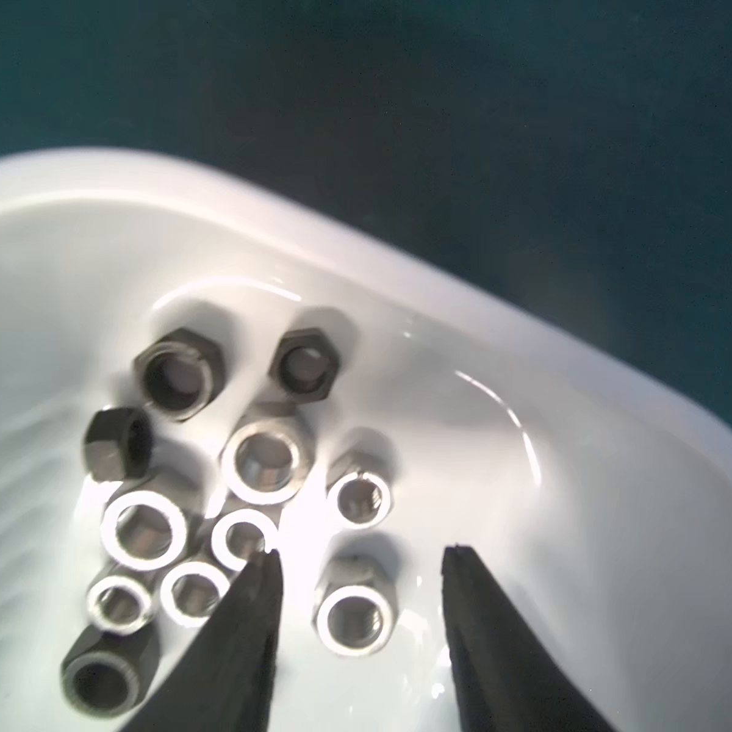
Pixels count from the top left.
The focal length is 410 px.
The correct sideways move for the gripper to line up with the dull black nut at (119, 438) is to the left.
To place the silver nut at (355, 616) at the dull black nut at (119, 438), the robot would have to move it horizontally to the left in the image.
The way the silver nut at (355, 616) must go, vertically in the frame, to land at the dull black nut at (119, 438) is up.
